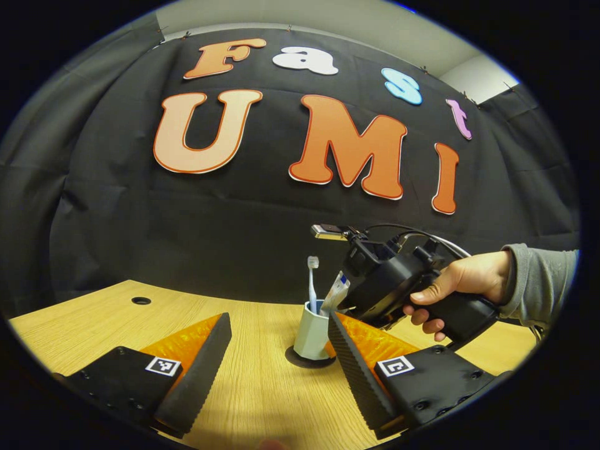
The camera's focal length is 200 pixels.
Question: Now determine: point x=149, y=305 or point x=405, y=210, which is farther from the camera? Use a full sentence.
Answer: Seen from the camera, of point x=149, y=305 and point x=405, y=210 the further one is point x=405, y=210.

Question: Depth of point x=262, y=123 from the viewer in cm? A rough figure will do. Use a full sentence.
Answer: Point x=262, y=123 sits 48 centimeters from the camera.

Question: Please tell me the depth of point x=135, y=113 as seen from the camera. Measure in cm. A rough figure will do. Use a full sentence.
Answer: In camera coordinates, point x=135, y=113 has a depth of 40 centimeters.

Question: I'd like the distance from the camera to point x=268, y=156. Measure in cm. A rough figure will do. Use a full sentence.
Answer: The scene depth at point x=268, y=156 is 49 centimeters.

